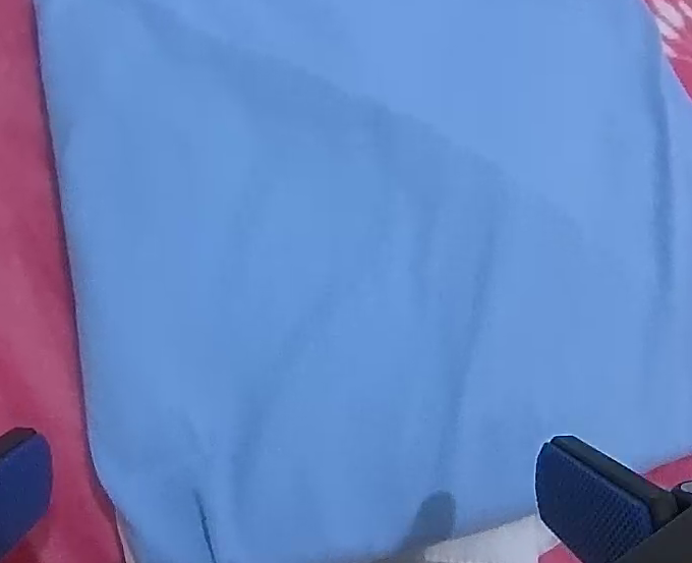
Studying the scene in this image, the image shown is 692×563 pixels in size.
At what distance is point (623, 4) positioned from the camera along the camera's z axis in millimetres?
289

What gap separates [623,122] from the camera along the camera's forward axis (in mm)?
267

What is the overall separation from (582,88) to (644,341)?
0.317ft

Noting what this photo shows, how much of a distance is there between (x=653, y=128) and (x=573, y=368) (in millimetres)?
104

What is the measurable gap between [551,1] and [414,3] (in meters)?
0.059

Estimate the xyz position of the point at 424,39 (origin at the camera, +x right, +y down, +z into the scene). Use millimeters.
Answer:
(29, -87, 264)

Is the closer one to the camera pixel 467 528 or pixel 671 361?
pixel 467 528

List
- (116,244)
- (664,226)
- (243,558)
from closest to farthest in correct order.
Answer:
(243,558) → (116,244) → (664,226)

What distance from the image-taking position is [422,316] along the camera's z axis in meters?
0.222

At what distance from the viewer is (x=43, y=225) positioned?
9.42 inches

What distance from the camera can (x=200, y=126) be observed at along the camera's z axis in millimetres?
232

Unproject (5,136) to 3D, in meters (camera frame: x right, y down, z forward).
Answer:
(-0.121, -0.051, 0.250)

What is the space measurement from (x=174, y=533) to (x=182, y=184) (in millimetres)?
101

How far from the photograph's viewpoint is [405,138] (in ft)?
0.798

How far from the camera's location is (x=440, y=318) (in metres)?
0.223

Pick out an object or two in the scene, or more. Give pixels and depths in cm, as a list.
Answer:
- blue garment (372, 162): 23.8 cm

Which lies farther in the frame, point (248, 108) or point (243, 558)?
point (248, 108)

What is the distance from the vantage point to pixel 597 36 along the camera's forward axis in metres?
0.281
